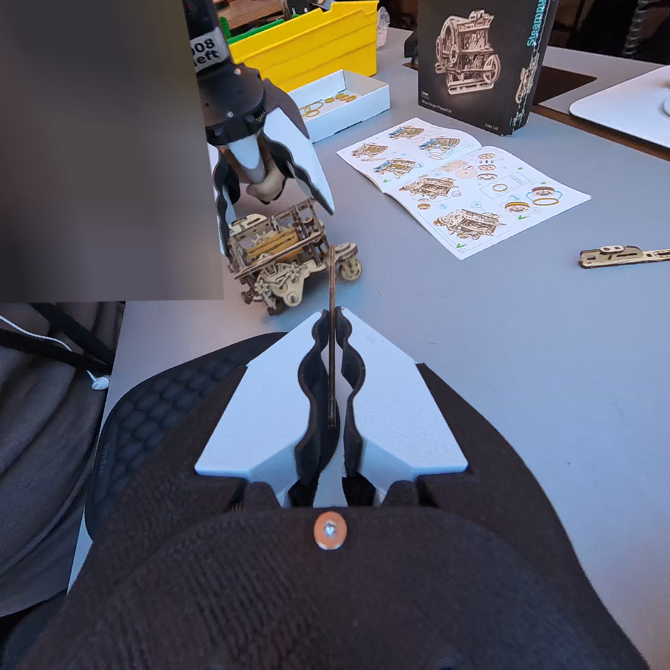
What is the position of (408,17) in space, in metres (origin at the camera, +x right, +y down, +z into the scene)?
(0.903, -3.927, 3.474)

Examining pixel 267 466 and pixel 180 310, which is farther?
pixel 180 310

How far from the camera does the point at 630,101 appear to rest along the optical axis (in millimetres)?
336

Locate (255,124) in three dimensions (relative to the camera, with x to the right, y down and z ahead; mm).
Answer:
(-69, -183, 244)

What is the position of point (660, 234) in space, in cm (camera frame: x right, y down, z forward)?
(26.3, -8.1, 22.8)

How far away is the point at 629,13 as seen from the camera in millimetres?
1397

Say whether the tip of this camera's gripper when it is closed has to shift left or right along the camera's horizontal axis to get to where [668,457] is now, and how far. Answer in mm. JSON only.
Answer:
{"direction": "right", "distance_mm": 179}

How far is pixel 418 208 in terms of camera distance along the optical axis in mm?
309

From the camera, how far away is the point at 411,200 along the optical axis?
31.7 cm

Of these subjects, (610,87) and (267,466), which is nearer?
(267,466)

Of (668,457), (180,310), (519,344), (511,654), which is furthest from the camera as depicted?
(180,310)

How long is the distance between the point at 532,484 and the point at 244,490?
63 mm

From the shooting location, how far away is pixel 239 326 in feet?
0.91

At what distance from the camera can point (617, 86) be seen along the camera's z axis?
360 mm

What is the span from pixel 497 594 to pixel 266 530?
1.49 inches

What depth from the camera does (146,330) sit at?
0.30 metres

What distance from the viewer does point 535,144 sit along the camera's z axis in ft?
1.10

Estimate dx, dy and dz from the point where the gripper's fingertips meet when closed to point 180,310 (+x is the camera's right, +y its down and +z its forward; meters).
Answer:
(-0.168, -0.013, 0.156)

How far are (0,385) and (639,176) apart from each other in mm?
569

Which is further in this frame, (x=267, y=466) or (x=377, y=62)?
(x=377, y=62)

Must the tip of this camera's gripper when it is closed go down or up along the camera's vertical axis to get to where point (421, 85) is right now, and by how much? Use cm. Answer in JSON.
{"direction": "up", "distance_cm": 38.2}

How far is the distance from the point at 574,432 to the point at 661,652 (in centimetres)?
8.9

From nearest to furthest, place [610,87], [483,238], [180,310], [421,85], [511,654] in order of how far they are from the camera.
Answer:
[511,654] < [483,238] < [180,310] < [610,87] < [421,85]

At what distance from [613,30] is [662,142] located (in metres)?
2.13

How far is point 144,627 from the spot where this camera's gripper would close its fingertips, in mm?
128

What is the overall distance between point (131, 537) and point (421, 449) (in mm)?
62

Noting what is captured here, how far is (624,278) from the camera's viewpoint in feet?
0.70
